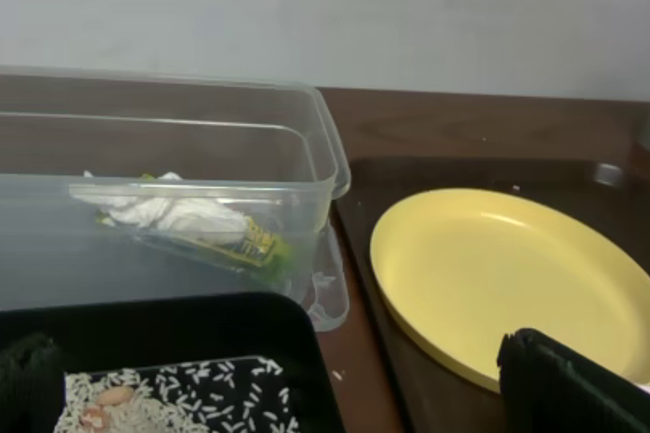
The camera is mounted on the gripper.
Compute the distance along the gripper's forward axis from the finger tips to the yellow plate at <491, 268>. Answer in cm.
=> 22.4 cm
The yellow plate, left or right of the fingertips, and how much in cm?
=> 14.6 cm right
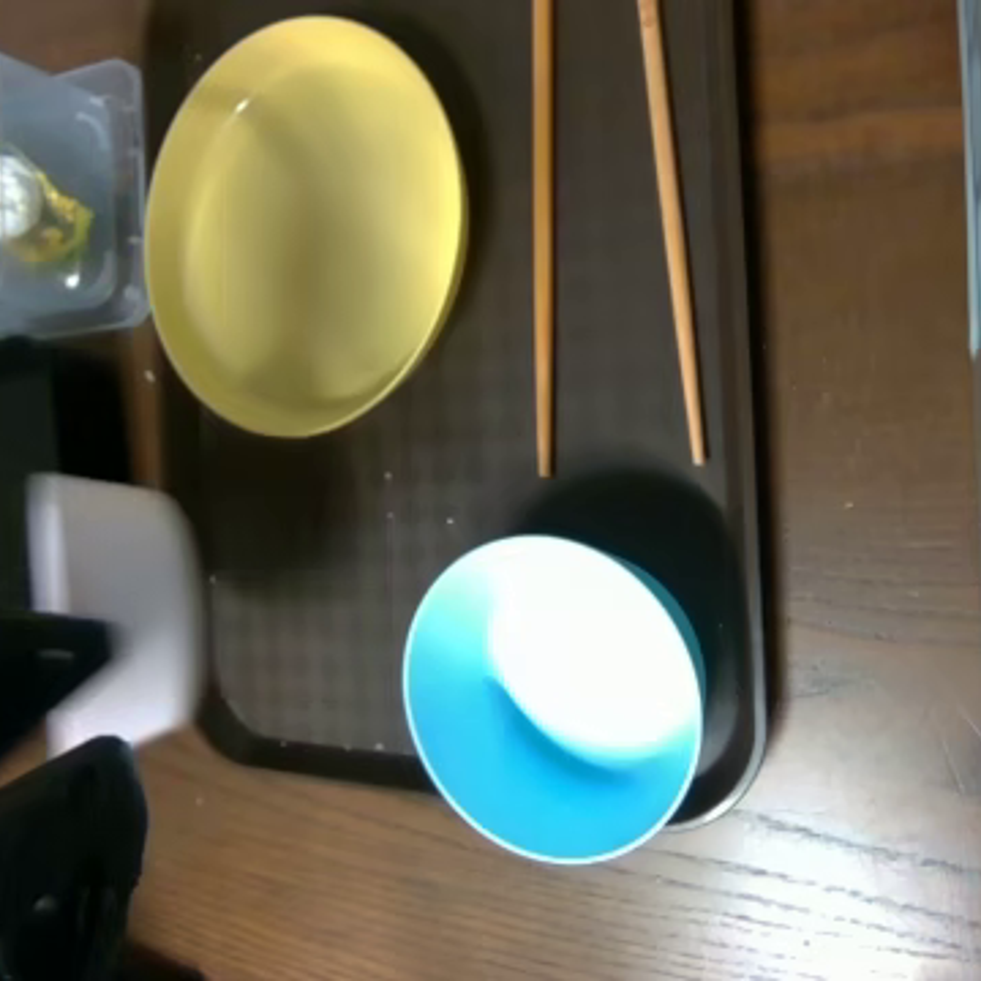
Compute the distance along the gripper's forward axis from the finger tips to the light blue bowl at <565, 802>. Answer in cm.
=> 19.3 cm
The yellow plate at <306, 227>, left or right of the fingertips, and how much in cm?
=> 12.0 cm left
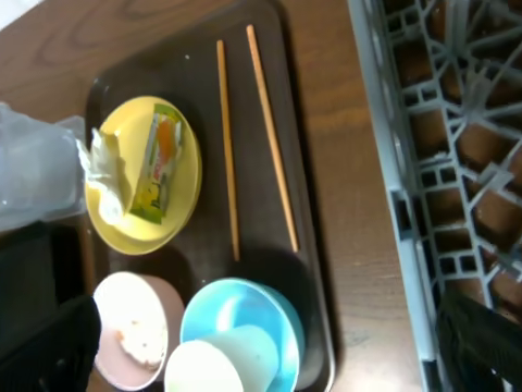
Compute the distance along the gripper's forward axis from the finger tips to the yellow plate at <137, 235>. Answer in cm.
=> 29.4 cm
The yellow plate, left or right of the fingertips, and how much in cm?
=> 15.1 cm left
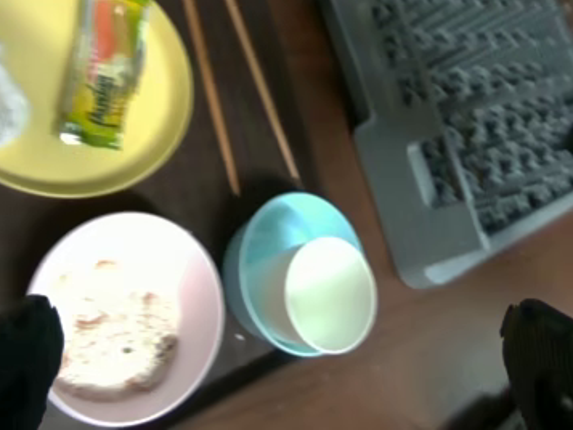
Compute the distance along the gripper's forward axis from the finger tips to the white bowl at <137, 239>. Answer in cm.
=> 20.8 cm
The small white cup, left or right of the fingertips, and how much in cm?
=> 2.5 cm right
